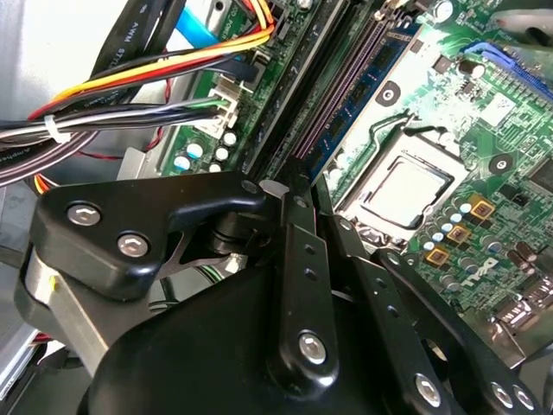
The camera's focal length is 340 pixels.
### Give an estimate of the distance between the point at 418,133 and the point at 363,205.
(A) 5 cm
(B) 2 cm
A

### Is the point at 308,118 further back in the scene than the point at 66,162?
(A) Yes
(B) No
B

### Which sits closer to the camera, the point at 200,116 or the point at 418,133, in this frame?
(A) the point at 200,116
(B) the point at 418,133
A

### Depth to the point at 377,210, please.
(A) 88 cm
(B) 31 cm
(C) 19 cm
(D) 52 cm
C

### What depth would a depth sensor at the camera report for the point at 363,205?
(A) 30 cm
(B) 48 cm
(C) 18 cm
(D) 11 cm
C

### Depth to the point at 264,156, please.
(A) 17 cm
(B) 25 cm
(C) 8 cm
(D) 11 cm
A

